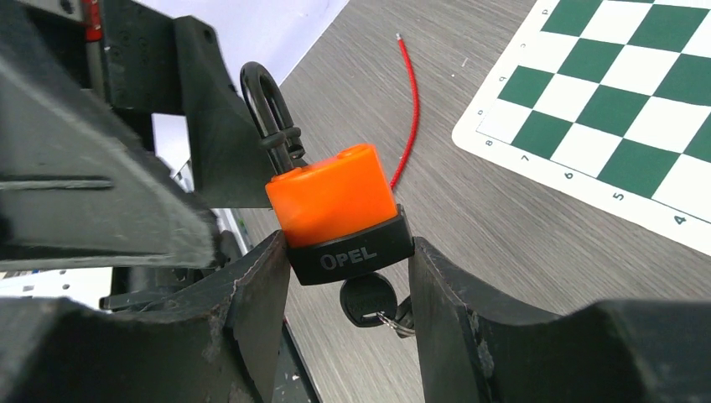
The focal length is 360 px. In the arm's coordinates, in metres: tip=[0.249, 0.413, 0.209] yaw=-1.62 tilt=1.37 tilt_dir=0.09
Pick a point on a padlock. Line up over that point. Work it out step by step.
Padlock: at (339, 213)
Spot straight below the gripper: (349, 243)
Offset right in the image ~ 0.011 m (measured in the arm's xy plane; from this camera angle, the point appears left of the landing spot)
Offset up in the image ~ 0.003 m
Image right, in the arm's axes = (cos(yaw), sin(yaw)) = (cos(-1.62), sin(-1.62)) = (-0.049, -0.999)
Image up, in the arm's axes = (-sin(yaw), cos(yaw)) = (0.999, -0.049)
Move = offset right * image right + offset up * image up = 0.011 * (-0.049, -0.999) + 0.003 * (0.999, -0.049) = (0.002, -0.011) m
New position = tip + move = (0.249, 0.413) + (0.002, -0.011) = (0.251, 0.402) m
Length of the move = sqrt(0.002**2 + (-0.011)**2) = 0.011 m
Already lined up (within 0.02 m)? 0.011 < 0.02, so yes
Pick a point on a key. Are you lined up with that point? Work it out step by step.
Key: at (369, 297)
Spot straight below the gripper: (349, 243)
Offset right in the image ~ 0.004 m
Offset up in the image ~ -0.022 m
Image right, in the arm's axes = (cos(yaw), sin(yaw)) = (cos(-1.62), sin(-1.62)) = (-0.049, -0.999)
Image up, in the arm's axes = (-sin(yaw), cos(yaw)) = (0.999, -0.049)
Move = offset right * image right + offset up * image up = 0.004 * (-0.049, -0.999) + (-0.022) * (0.999, -0.049) = (-0.022, -0.003) m
New position = tip + move = (0.249, 0.413) + (-0.022, -0.003) = (0.227, 0.410) m
Length of the move = sqrt((-0.022)**2 + (-0.003)**2) = 0.022 m
Lined up (within 0.02 m)? 0.022 >= 0.02, so no
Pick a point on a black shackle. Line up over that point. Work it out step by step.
Black shackle: at (280, 134)
Spot straight below the gripper: (349, 243)
Offset right in the image ~ -0.001 m
Offset up in the image ~ 0.029 m
Image right, in the arm's axes = (cos(yaw), sin(yaw)) = (cos(-1.62), sin(-1.62)) = (-0.049, -0.999)
Image up, in the arm's axes = (-sin(yaw), cos(yaw)) = (0.999, -0.049)
Move = offset right * image right + offset up * image up = -0.001 * (-0.049, -0.999) + 0.029 * (0.999, -0.049) = (0.029, 0.000) m
New position = tip + move = (0.249, 0.413) + (0.029, 0.000) = (0.278, 0.413) m
Length of the move = sqrt(0.029**2 + 0.000**2) = 0.029 m
Already lined up (within 0.02 m)? 0.029 >= 0.02, so no
